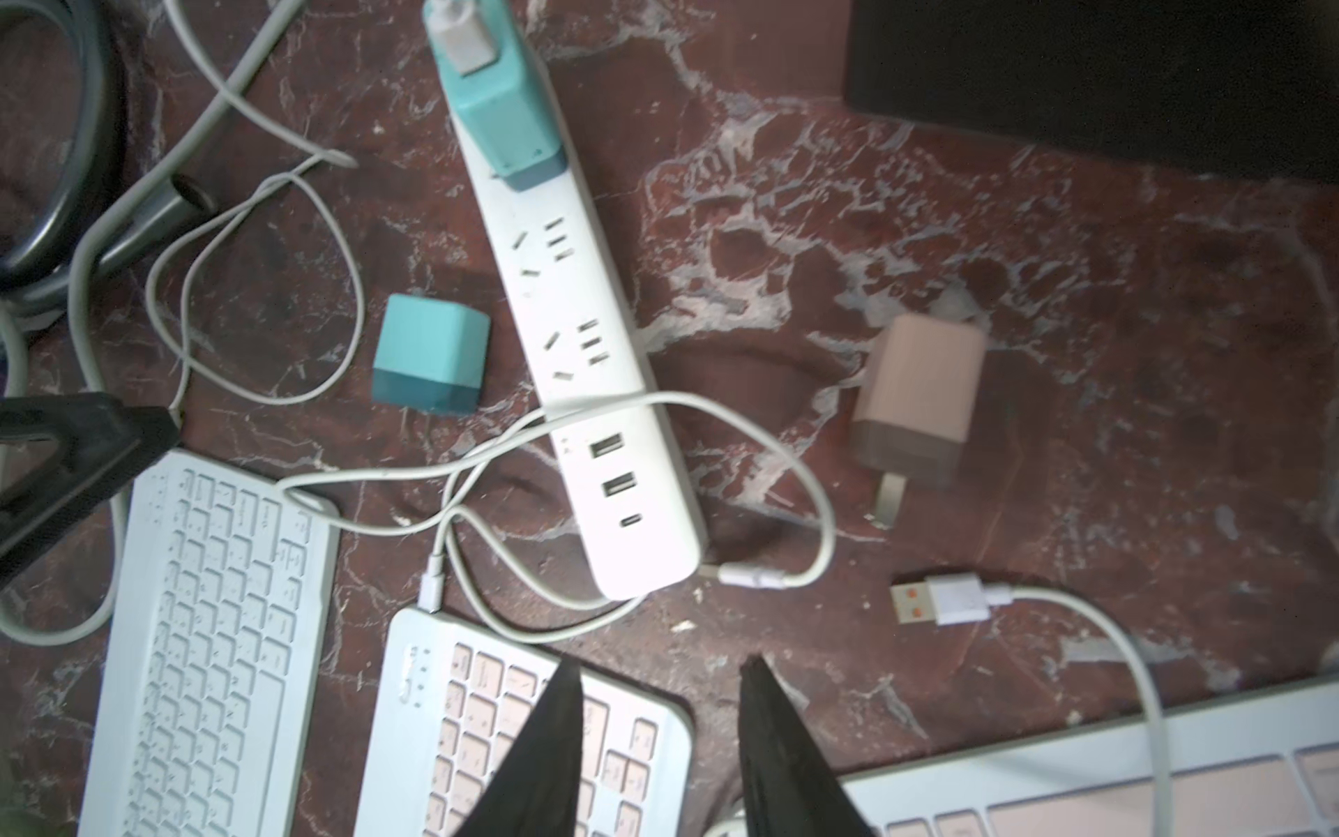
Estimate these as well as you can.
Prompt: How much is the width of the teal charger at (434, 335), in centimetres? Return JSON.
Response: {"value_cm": 4.5}

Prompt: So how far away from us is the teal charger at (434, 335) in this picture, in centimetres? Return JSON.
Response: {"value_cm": 19.9}

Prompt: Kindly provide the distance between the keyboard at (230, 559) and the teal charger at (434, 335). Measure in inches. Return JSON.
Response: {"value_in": 7.2}

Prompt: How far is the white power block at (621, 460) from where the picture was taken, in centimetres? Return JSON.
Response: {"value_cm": 17.2}

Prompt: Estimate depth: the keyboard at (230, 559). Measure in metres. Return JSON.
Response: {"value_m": 0.255}

